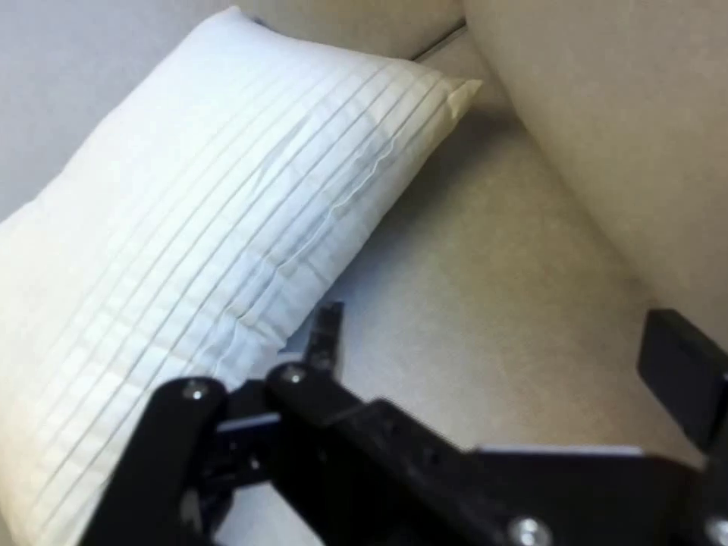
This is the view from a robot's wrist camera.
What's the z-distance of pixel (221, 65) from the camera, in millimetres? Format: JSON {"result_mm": 420}
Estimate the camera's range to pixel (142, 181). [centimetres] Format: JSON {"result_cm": 38.2}
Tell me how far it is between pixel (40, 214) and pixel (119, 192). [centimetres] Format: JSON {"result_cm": 7.7}
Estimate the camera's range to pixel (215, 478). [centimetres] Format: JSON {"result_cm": 11.3}
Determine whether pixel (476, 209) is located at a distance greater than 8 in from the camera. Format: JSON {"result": true}
